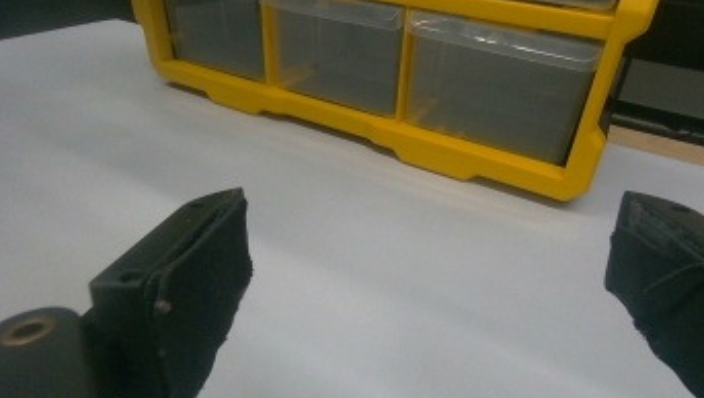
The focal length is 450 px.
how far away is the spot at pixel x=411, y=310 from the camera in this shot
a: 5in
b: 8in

b

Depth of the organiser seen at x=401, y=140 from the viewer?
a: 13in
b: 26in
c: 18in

a

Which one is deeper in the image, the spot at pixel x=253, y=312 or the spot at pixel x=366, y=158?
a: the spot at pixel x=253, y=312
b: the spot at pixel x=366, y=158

b

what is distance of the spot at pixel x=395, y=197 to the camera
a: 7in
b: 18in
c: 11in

c

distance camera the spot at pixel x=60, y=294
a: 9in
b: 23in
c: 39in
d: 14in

a

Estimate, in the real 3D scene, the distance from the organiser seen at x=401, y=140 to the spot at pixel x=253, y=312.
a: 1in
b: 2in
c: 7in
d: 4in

c

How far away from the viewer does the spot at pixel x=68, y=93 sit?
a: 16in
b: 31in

a

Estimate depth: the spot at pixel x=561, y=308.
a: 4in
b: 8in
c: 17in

b

